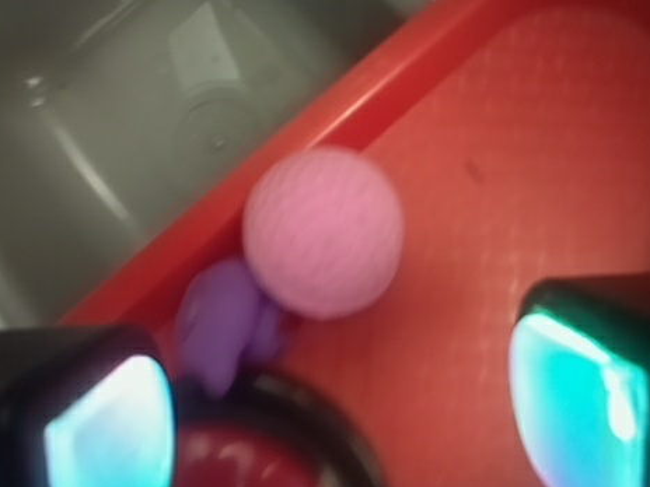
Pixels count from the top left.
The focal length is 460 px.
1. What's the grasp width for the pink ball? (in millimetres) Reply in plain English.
My estimate is 38mm.
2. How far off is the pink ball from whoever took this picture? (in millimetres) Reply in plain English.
The depth is 106mm.
